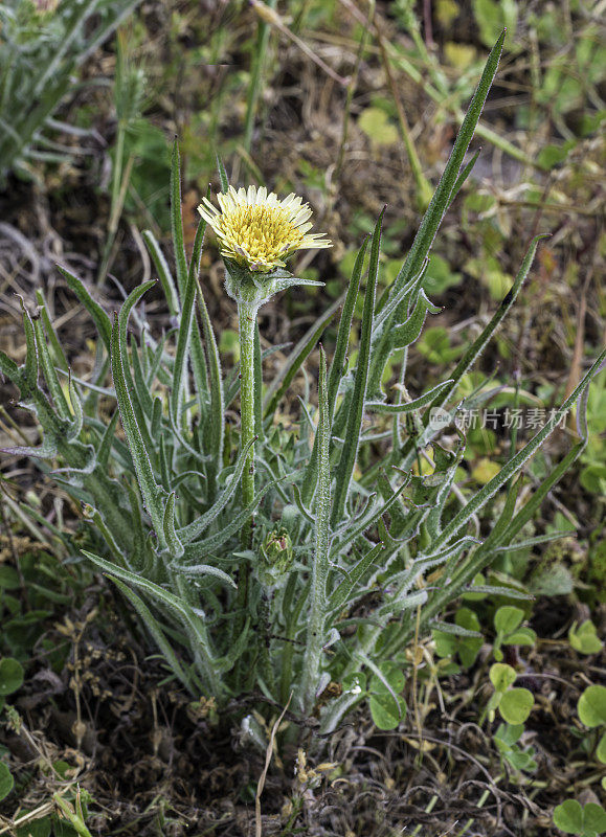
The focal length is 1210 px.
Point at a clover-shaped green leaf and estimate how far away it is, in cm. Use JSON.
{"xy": [387, 697], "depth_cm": 36.5}
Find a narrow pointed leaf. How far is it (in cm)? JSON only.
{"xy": [359, 385], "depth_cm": 31.5}
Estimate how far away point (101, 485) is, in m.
0.344
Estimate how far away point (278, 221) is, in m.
0.308
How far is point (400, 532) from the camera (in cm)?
33.3
